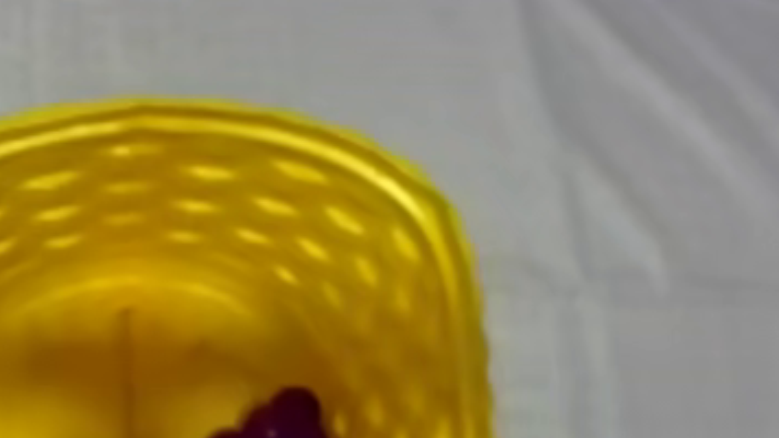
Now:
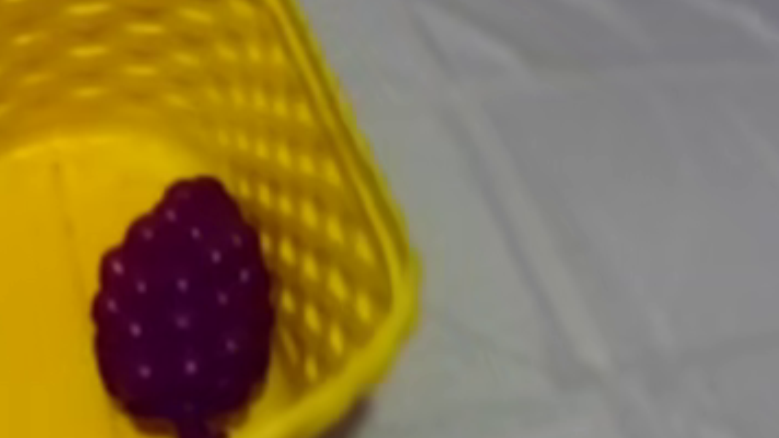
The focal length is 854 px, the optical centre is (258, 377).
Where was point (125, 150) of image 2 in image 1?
[211, 305]
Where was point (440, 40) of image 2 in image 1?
[589, 219]
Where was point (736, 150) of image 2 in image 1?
out of view
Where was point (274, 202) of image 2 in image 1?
out of view
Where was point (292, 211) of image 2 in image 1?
out of view
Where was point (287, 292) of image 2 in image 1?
out of view
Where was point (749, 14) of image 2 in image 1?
out of view
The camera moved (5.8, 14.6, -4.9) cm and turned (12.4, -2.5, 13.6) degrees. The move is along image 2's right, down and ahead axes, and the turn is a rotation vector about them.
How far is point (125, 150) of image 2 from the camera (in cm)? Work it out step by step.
Match in image 1: (211, 305)
Lens distortion: too large to triangulate
Depth by eye ≈ 36.8 cm
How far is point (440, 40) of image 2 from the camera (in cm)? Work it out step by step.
Match in image 1: (589, 219)
Lens distortion: too large to triangulate
Depth by eye ≈ 40.9 cm
